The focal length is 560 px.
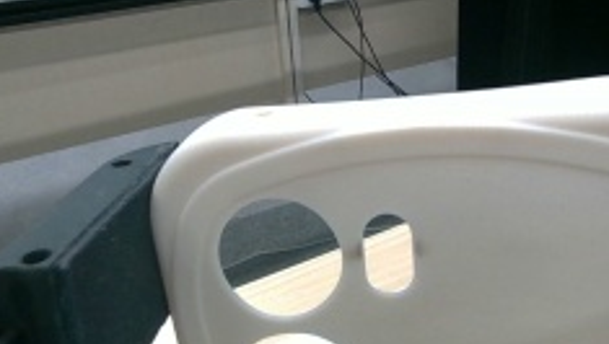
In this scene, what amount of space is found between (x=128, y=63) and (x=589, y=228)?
1576 mm

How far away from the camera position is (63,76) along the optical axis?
1.481 meters

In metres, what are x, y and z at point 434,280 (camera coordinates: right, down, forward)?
(0.019, 0.016, 0.082)

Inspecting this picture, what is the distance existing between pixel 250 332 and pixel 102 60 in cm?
153.8

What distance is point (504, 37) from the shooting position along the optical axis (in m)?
1.381

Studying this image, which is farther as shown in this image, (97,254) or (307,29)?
(307,29)

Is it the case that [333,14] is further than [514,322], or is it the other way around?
[333,14]

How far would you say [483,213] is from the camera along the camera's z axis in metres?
0.076

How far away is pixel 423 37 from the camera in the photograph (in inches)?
72.14

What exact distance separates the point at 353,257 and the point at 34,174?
7.542 feet

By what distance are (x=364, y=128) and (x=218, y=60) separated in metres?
1.613

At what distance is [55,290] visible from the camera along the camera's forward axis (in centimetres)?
6.7

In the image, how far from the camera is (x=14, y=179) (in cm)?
213.9

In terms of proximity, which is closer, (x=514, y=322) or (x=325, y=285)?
(x=514, y=322)

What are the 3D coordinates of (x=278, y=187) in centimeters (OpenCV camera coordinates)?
(-0.3, 0.2, 7.8)

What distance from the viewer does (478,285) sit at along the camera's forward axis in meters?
0.081

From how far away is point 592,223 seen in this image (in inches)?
2.96

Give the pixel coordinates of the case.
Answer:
(498, 249)
